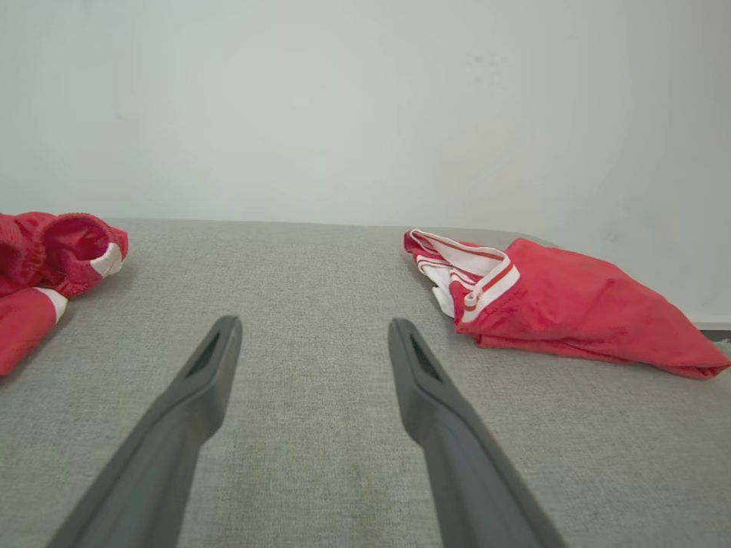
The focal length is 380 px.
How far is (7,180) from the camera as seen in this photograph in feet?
1.822

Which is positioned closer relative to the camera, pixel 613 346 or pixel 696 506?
pixel 696 506

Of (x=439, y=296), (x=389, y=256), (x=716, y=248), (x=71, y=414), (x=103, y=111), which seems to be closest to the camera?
(x=71, y=414)

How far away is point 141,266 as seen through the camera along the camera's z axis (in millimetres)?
305

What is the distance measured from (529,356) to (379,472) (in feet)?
0.474

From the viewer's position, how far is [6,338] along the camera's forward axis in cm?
19.3

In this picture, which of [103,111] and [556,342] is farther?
[103,111]

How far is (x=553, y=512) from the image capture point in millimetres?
187

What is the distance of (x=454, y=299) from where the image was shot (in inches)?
10.83

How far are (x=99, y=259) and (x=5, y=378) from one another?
0.090m

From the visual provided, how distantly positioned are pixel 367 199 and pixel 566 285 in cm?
42.9

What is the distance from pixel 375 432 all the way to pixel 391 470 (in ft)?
0.070

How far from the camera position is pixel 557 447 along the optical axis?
0.218 metres

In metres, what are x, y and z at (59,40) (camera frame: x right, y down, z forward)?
(-0.438, -0.338, 0.473)

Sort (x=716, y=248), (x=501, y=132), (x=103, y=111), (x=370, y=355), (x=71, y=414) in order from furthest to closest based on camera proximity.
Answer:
(x=716, y=248), (x=501, y=132), (x=103, y=111), (x=370, y=355), (x=71, y=414)

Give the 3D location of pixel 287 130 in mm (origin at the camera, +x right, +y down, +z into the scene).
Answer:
(-125, -230, 587)

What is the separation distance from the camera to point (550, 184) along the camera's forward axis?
0.703m

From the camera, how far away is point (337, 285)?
1.028 ft

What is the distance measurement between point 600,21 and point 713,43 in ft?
0.645

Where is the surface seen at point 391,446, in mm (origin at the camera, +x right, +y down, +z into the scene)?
(13, 91, 201)

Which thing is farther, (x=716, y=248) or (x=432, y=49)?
(x=716, y=248)

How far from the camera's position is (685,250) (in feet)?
2.712

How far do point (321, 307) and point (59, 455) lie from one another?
181 millimetres
